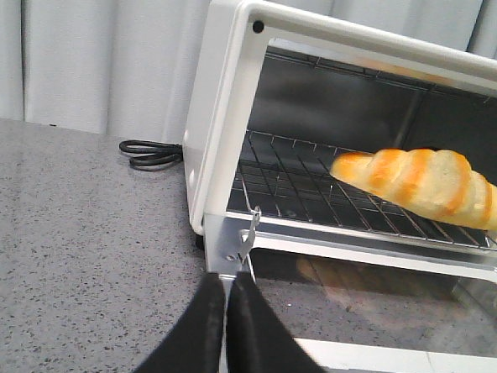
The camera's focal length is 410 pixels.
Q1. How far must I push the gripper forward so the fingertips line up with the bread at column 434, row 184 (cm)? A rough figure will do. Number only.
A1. 21

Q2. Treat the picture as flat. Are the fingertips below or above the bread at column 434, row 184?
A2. below

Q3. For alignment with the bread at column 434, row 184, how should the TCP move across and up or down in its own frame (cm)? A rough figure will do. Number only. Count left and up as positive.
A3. -16, -4

